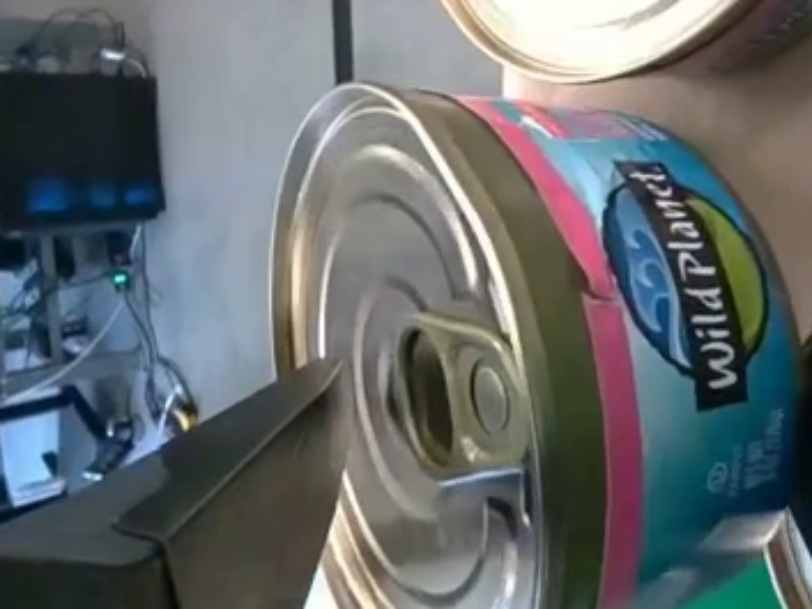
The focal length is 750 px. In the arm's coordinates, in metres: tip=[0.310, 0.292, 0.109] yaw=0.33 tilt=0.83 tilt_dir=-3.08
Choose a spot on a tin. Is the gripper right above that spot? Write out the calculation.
Tin: pixel (539, 373)
Spot straight below the gripper: (566, 394)
Gap right in the picture ≈ 0.013 m (measured parallel to the ground, though from here the point appears left of the landing spot)
Gap up in the picture ≈ 0.010 m
Picture right, in the arm's axes = (cos(yaw), sin(yaw)) = (cos(0.33), sin(0.33)) = (0.946, 0.324)
Picture up, in the arm's axes = (-sin(yaw), cos(yaw)) = (-0.324, 0.946)
Move = gap right · picture right + gap up · picture up = 0.013 · (0.946, 0.324) + 0.010 · (-0.324, 0.946) = (0.009, 0.014) m
Target = tip + move = (0.310, 0.292) + (0.009, 0.014) = (0.319, 0.306) m
Length of the move = √(0.009² + 0.014²) = 0.017 m
Lined up (within 0.02 m)? 0.017 < 0.02, so yes
